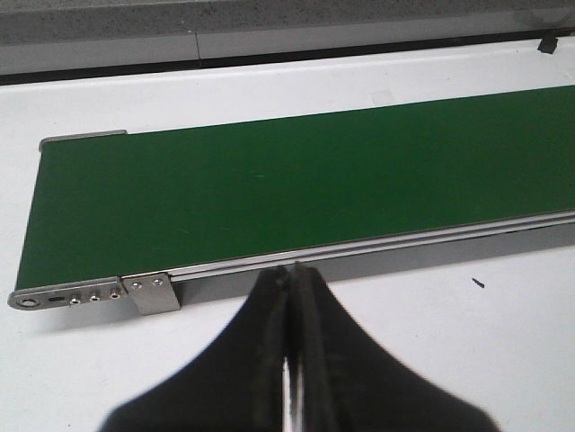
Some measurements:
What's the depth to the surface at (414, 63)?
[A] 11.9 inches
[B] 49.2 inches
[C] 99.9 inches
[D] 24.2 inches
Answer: [D] 24.2 inches
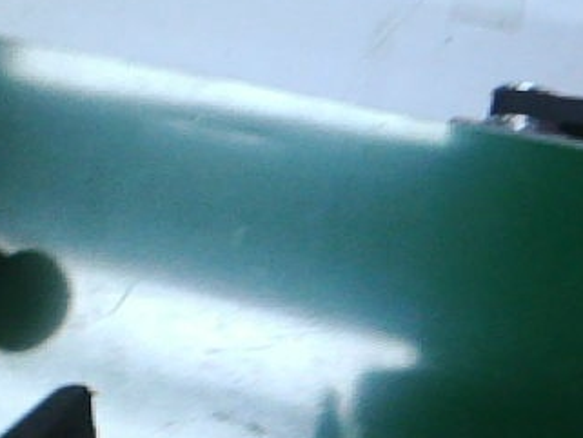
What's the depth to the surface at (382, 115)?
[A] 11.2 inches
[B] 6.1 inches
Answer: [A] 11.2 inches
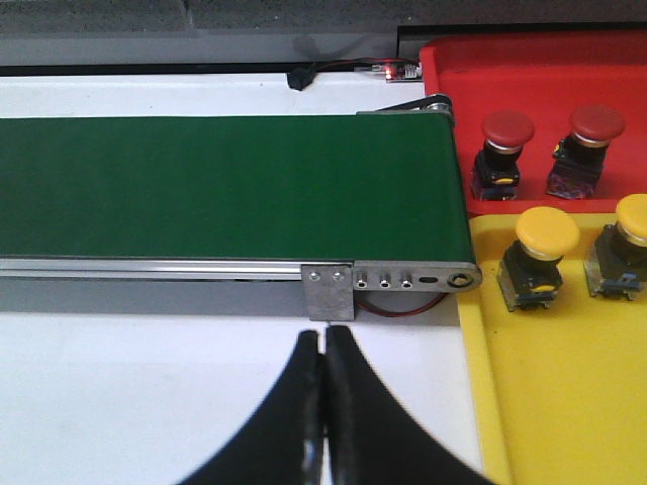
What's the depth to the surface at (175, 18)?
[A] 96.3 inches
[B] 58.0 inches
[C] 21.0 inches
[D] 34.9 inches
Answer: [C] 21.0 inches
